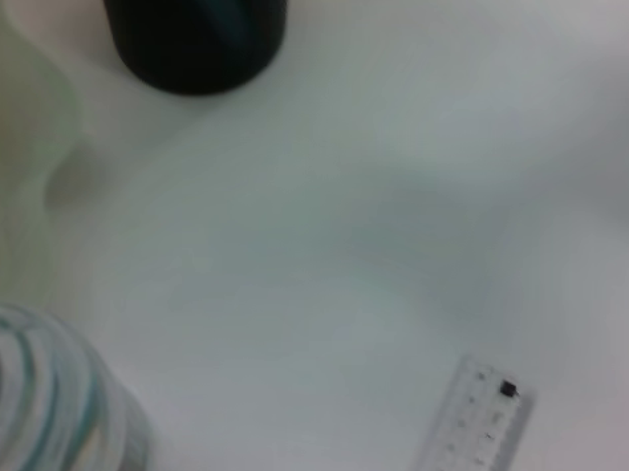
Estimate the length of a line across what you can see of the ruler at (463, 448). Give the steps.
Physical size ~ 2.9 cm
Edges: (432, 433), (507, 469)
Size in the image = sqrt((507 - 432)**2 + (469 - 433)**2) = 83 px
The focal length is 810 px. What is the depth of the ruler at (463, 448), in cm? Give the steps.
Depth = focal length * physical size / size in the image = 810 * 2.9 / 83 = 28.3 cm
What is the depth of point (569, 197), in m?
0.34
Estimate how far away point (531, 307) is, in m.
0.32
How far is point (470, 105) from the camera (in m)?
0.35
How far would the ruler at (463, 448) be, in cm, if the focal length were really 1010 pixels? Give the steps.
Depth = focal length * physical size / size in the image = 1010 * 2.9 / 83 = 35.3 cm
